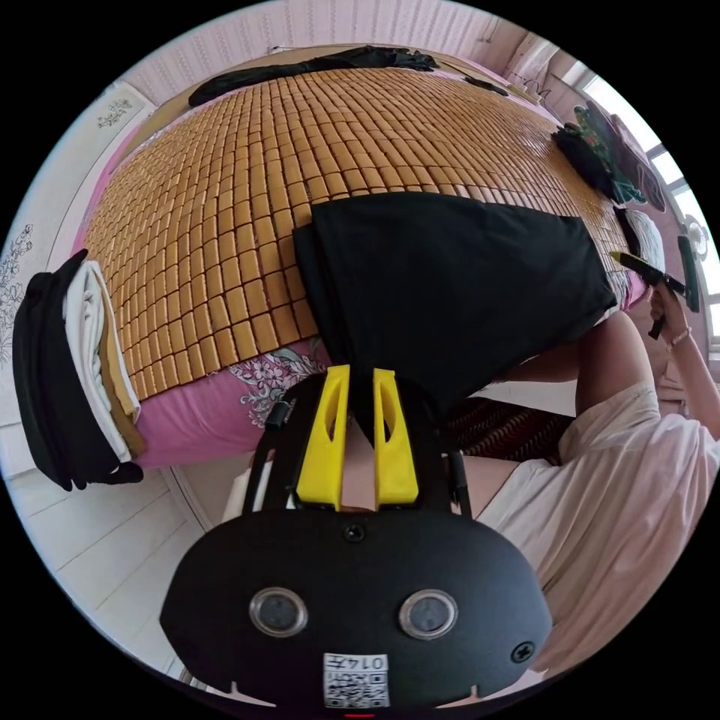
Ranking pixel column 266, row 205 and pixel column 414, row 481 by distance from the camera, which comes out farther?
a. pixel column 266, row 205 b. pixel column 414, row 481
a. pixel column 266, row 205
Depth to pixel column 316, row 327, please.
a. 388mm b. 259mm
b. 259mm
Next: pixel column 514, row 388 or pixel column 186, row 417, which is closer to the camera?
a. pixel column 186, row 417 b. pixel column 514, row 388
a. pixel column 186, row 417
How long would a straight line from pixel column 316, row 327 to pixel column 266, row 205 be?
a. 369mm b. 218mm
b. 218mm
